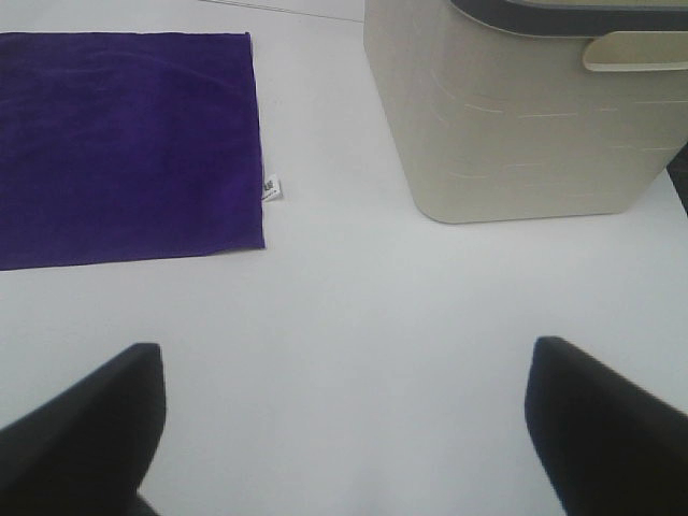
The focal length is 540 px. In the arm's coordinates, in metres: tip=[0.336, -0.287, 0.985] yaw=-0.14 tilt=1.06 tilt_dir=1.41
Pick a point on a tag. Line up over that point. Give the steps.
Tag: pixel (273, 188)
Spot straight below the gripper: below the image
Offset right in the image ≈ -0.044 m
Offset up in the image ≈ 0.286 m
Image right, in the arm's axes = (cos(yaw), sin(yaw)) = (cos(-0.14), sin(-0.14)) = (0.990, -0.140)
Image up, in the arm's axes = (-sin(yaw), cos(yaw)) = (0.140, 0.990)
Move = offset right × image right + offset up × image up = -0.044 × (0.990, -0.140) + 0.286 × (0.140, 0.990) = (-0.004, 0.289) m
Target = tip + move = (0.336, -0.287) + (-0.004, 0.289) = (0.332, 0.002) m
Length of the move = √((-0.004)² + 0.289²) = 0.289 m
Lined up before the move (within 0.02 m)? 0.289 ≥ 0.02, so no
